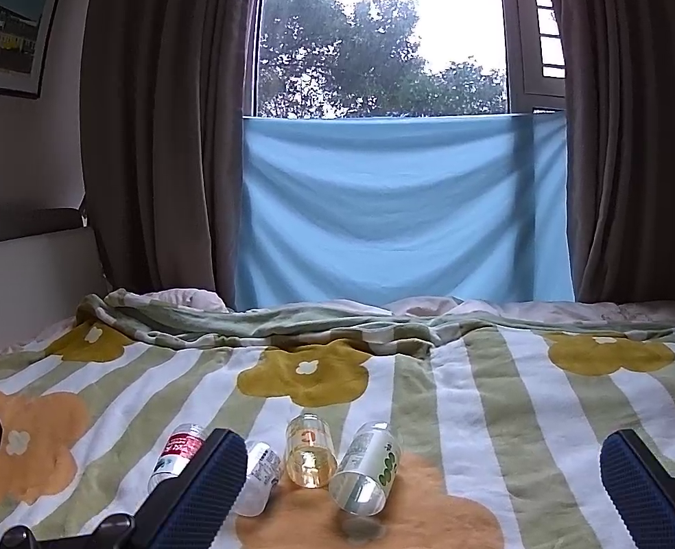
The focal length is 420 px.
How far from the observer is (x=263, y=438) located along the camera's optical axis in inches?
22.35

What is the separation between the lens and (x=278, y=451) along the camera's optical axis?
20.99 inches

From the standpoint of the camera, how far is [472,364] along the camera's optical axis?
0.696 meters

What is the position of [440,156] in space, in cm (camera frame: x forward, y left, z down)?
(125.1, -30.8, -37.3)

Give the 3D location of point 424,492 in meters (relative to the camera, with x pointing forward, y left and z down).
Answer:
(0.419, -0.090, 0.242)

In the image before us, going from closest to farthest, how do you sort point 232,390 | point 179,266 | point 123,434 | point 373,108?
point 123,434 → point 232,390 → point 179,266 → point 373,108

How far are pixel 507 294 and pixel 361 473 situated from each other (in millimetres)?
1033

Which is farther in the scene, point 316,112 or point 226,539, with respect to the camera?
point 316,112

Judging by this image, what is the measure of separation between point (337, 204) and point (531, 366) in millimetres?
850

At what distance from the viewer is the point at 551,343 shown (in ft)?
2.241

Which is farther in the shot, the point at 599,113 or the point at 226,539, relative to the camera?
the point at 599,113

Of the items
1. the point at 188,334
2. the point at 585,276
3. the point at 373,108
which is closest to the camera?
the point at 188,334

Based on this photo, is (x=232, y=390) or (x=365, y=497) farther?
(x=232, y=390)

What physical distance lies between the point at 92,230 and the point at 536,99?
1499mm

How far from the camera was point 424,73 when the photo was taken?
1.253m

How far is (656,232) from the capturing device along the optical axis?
3.204 ft

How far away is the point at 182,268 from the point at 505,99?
113.8cm

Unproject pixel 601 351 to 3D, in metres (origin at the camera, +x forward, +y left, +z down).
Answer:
(0.621, -0.456, 0.128)

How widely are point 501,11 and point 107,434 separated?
1574 mm

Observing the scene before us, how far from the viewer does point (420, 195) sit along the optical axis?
4.187ft

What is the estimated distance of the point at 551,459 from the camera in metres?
0.434

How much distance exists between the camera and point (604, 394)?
51.5 centimetres

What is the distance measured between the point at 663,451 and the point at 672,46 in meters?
1.233
